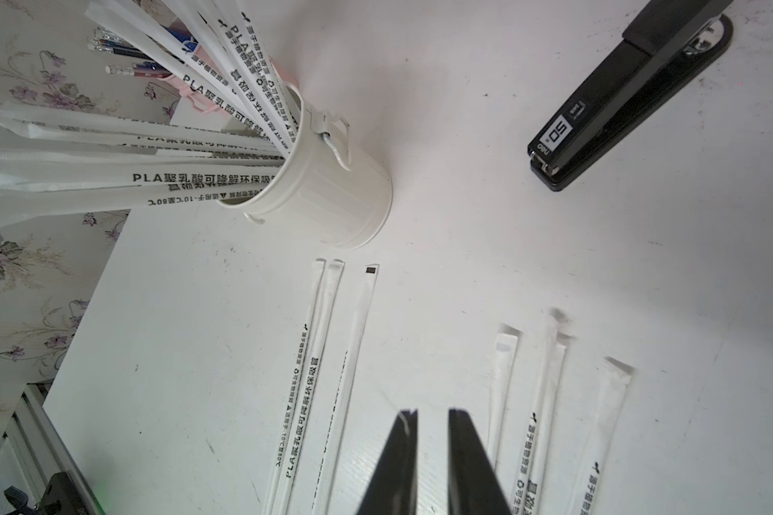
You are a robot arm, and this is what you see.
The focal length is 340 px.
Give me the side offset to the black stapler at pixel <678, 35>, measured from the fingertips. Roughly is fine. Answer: 6 inches to the right, roughly.
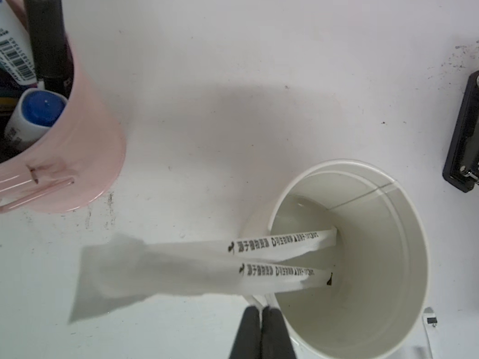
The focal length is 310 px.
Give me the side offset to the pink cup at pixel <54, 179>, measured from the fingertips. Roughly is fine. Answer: 5 inches to the left, roughly.
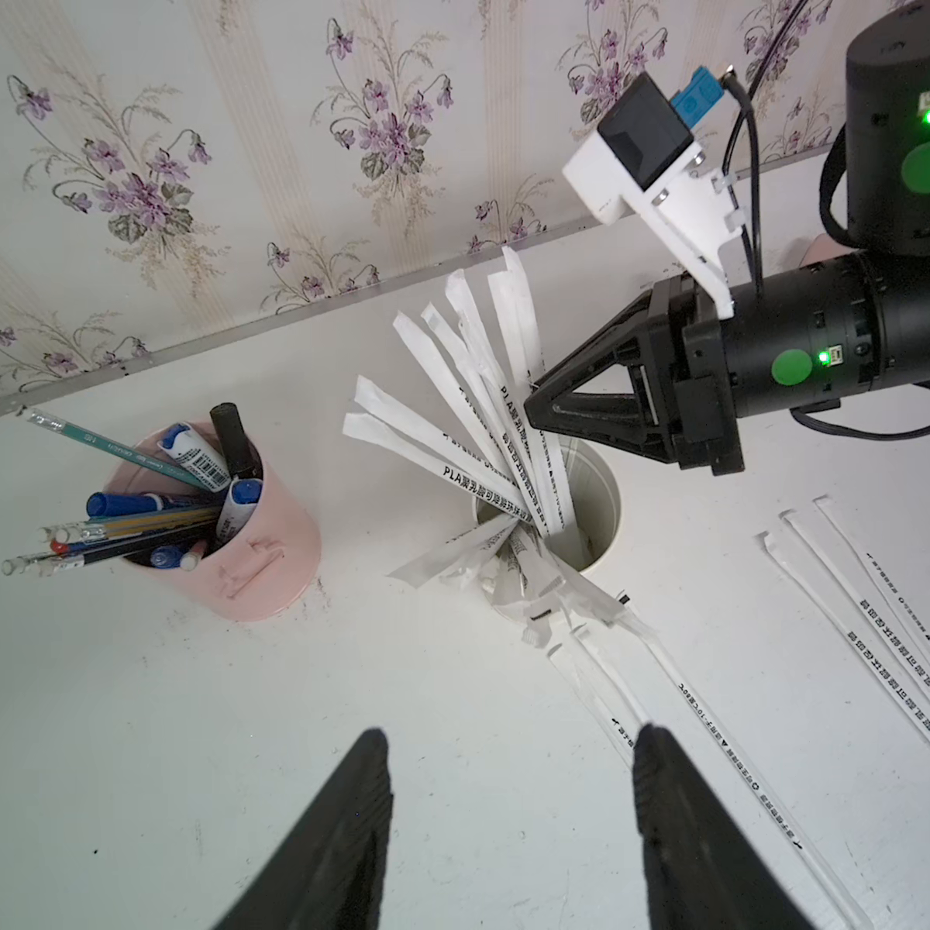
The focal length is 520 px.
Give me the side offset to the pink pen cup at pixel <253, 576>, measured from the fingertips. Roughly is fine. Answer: 7 inches to the left, roughly.
